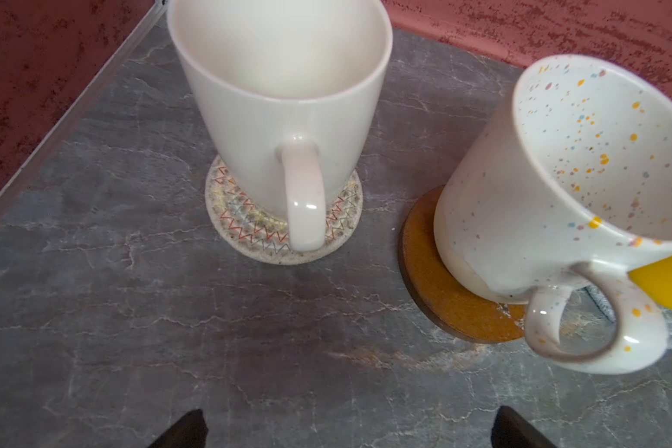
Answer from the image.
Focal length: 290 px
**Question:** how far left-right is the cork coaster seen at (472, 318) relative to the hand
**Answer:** 7.6 centimeters right

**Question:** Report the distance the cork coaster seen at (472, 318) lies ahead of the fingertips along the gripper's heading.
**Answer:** 8.3 centimeters

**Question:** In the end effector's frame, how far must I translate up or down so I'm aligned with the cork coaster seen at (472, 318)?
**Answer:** 2.5 centimeters down

